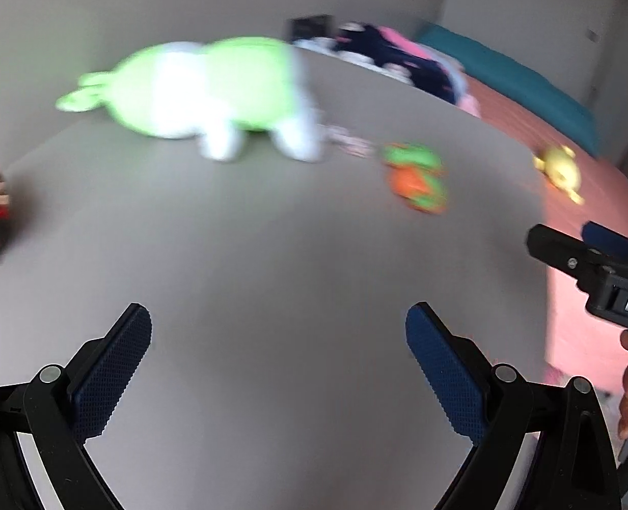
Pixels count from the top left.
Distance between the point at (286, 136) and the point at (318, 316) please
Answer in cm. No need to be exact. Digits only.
13

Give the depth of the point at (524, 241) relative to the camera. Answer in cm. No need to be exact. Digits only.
25

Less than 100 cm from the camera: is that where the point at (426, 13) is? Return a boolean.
False

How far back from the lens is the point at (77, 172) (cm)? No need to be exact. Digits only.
20

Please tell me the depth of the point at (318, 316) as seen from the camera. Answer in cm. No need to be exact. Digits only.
17

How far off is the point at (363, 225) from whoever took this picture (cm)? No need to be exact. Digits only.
22

